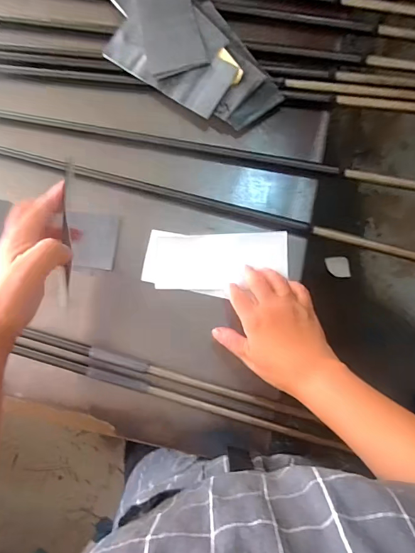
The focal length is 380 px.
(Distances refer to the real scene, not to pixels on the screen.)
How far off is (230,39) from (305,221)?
238 mm

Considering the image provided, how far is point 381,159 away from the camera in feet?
4.233

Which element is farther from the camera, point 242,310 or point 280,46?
point 280,46

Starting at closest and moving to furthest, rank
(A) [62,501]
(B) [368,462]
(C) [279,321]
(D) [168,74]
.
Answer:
(B) [368,462] → (C) [279,321] → (D) [168,74] → (A) [62,501]

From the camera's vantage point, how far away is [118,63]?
0.504 meters

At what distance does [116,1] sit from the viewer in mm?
510

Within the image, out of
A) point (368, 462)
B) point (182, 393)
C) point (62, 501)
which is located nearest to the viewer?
point (368, 462)

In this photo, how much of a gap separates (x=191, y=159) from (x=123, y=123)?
0.099m

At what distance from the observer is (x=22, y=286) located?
0.297m

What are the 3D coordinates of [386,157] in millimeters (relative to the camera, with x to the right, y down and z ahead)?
(558, -368, 1286)

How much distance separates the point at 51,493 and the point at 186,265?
3.753 feet

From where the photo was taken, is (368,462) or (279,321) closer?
(368,462)

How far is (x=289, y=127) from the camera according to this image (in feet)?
1.647

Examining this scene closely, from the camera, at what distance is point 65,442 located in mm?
1245

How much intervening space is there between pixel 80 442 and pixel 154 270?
1030 mm

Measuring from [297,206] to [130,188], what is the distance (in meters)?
0.205

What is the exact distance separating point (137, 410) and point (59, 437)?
38.70 inches

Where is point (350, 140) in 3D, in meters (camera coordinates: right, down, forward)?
(0.438, -0.413, 1.263)

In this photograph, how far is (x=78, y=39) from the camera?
0.513m

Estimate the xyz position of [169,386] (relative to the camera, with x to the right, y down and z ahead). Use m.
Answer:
(-0.046, 0.134, 0.450)

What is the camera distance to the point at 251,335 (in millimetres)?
399

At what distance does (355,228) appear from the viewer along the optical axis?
1267 mm
